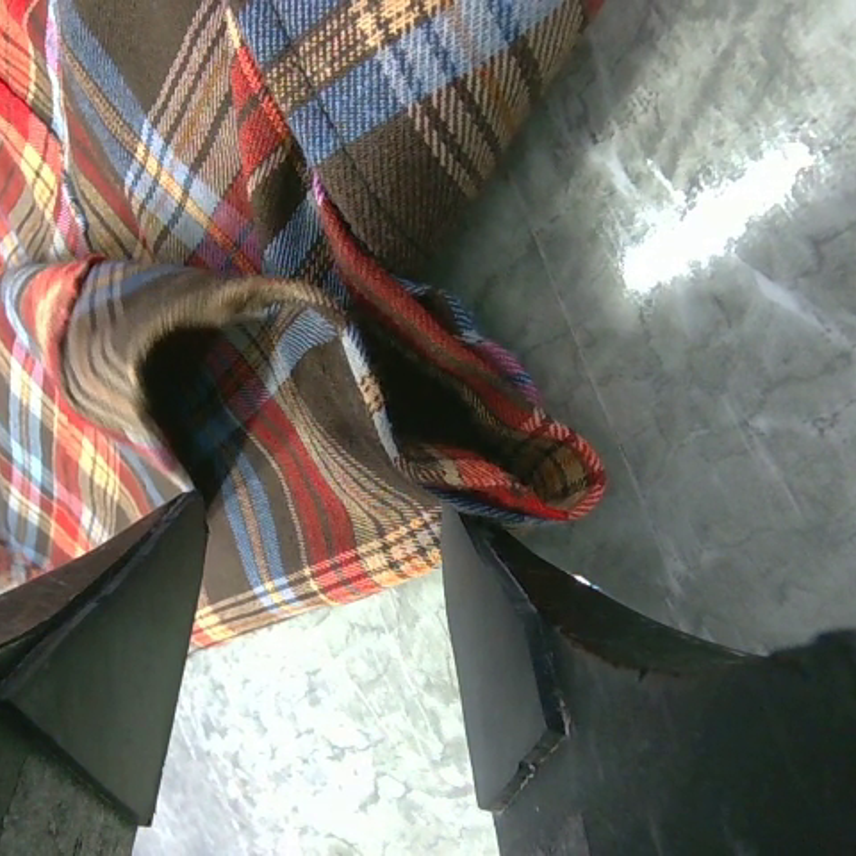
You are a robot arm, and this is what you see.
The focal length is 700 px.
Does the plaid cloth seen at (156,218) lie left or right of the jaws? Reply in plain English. left
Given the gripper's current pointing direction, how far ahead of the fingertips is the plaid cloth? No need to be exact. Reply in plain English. That'd be 7 cm.
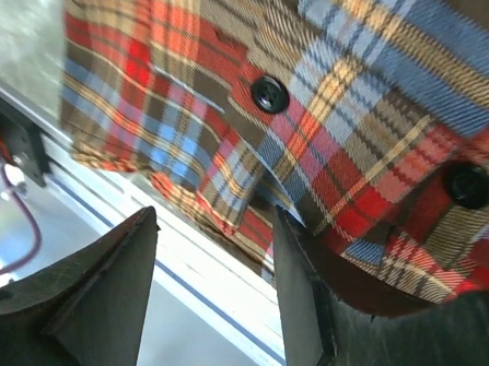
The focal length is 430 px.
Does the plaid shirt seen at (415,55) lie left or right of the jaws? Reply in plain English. right
